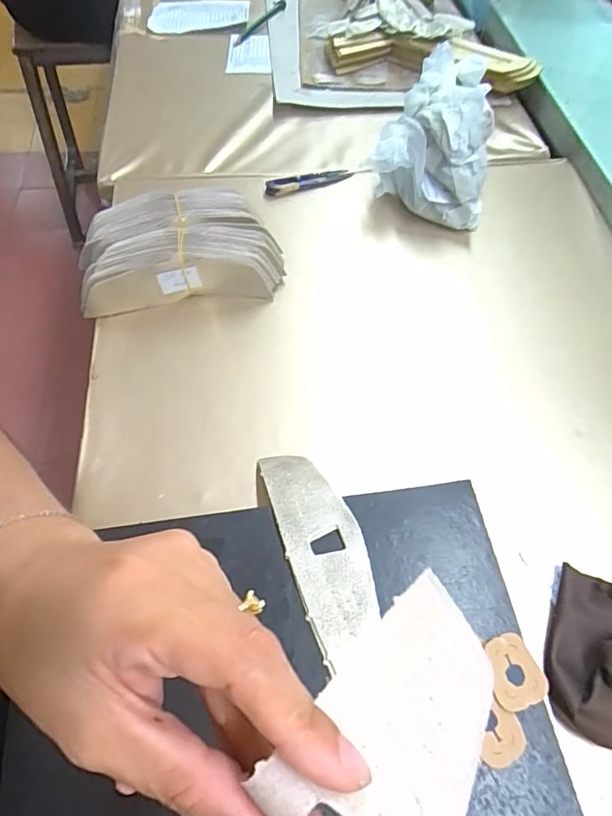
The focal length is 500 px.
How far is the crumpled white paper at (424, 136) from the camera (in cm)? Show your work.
Endpoints: (445, 41), (445, 227)
Physical size ≈ 19.7 cm
Apparent size = 227 - 41 = 186 px
Distance from the camera = focal length × physical size / apparent size = 500 × 19.7 / 186 = 53.0 cm
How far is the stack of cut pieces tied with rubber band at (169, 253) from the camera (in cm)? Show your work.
Endpoints: (79, 266), (279, 244)
Physical size ≈ 18.7 cm
Apparent size = √((279 - 79)² + (266 - 244)²) = 201 px
Distance from the camera = focal length × physical size / apparent size = 500 × 18.7 / 201 = 46.5 cm
